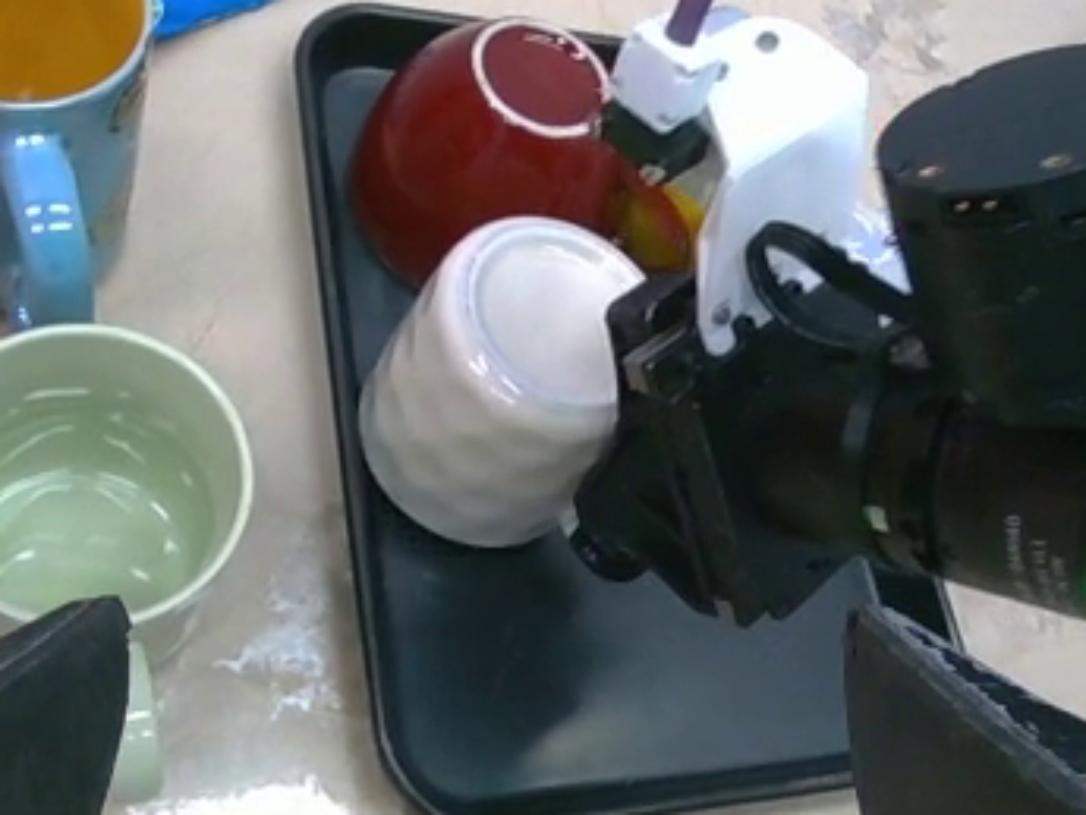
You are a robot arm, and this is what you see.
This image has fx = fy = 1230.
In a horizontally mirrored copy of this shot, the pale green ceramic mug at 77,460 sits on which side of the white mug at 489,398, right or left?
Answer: right
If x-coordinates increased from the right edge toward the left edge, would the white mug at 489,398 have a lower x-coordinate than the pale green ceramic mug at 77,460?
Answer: yes
